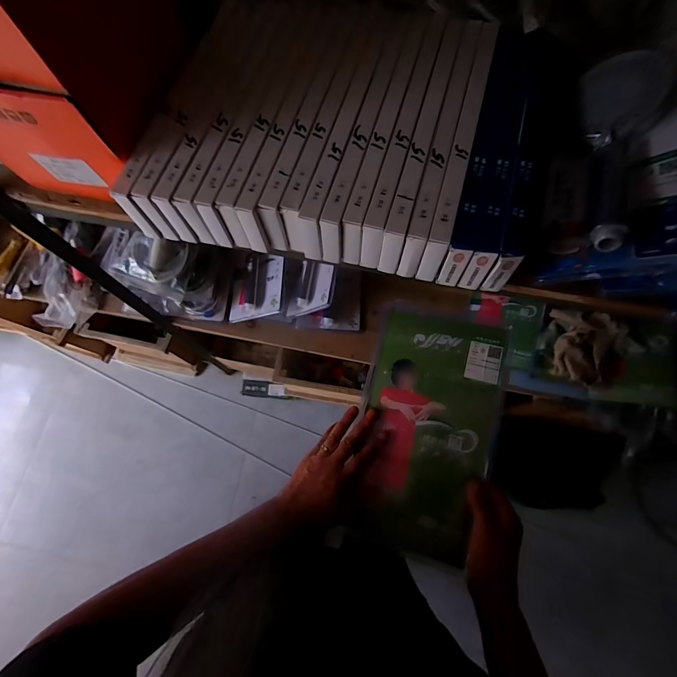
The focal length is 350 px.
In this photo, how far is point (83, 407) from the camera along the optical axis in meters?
1.42

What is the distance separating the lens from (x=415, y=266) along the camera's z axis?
36.7cm

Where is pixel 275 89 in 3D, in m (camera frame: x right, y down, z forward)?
(-0.070, -0.278, 0.388)

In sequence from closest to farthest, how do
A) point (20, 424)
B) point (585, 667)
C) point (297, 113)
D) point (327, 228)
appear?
point (327, 228) → point (297, 113) → point (585, 667) → point (20, 424)

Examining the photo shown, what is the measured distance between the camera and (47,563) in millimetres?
1408

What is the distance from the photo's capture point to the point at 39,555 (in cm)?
140.3

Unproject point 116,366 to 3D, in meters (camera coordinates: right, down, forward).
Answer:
(-0.883, 0.111, 1.380)

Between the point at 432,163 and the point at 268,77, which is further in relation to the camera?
the point at 268,77

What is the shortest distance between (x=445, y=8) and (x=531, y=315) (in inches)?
24.87

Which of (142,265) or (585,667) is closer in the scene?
(142,265)

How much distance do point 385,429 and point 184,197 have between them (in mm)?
354

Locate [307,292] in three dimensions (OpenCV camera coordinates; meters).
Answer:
(-0.074, -0.111, 0.832)

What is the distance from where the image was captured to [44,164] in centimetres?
37.4

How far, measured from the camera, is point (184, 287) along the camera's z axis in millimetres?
785

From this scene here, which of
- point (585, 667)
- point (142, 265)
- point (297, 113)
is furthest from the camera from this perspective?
point (585, 667)

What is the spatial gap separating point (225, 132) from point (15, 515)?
177.6 centimetres

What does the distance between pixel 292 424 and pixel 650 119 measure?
4.224 feet

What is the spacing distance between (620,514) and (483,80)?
160.0 centimetres

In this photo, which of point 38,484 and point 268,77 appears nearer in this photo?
point 268,77

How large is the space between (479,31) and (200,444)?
1505 millimetres

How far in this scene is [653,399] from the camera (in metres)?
0.82

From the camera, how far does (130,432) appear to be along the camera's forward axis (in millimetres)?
1459

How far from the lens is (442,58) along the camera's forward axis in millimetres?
404
